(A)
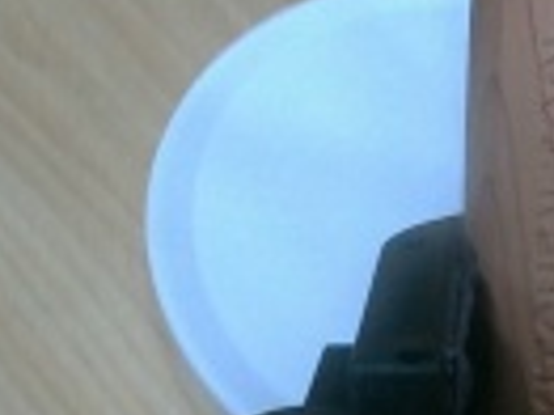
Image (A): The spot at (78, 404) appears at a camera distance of 25.4 cm.
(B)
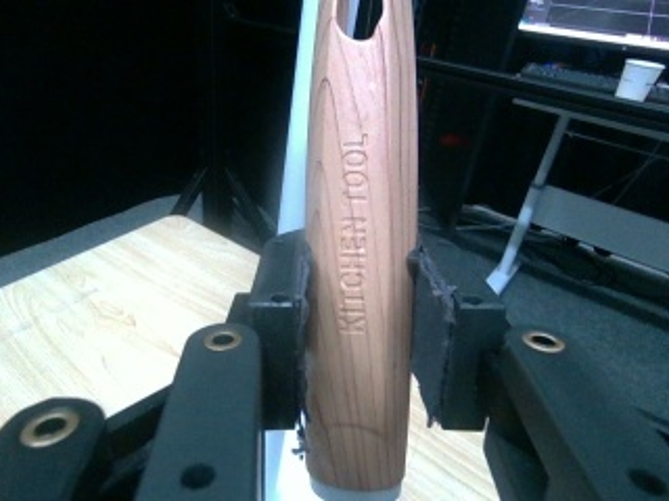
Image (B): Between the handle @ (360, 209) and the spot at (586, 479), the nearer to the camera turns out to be the spot at (586, 479).
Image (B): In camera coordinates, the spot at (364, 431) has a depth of 9.7 cm.
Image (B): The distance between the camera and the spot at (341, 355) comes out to 9.5 cm.
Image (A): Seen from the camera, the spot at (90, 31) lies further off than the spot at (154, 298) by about 6.7 cm.
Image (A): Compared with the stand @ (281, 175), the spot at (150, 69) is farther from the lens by 4.4 cm.
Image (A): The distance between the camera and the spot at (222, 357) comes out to 24.8 cm.
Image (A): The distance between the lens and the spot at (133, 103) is 32.0 cm.
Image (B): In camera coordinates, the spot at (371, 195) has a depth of 9.3 cm.
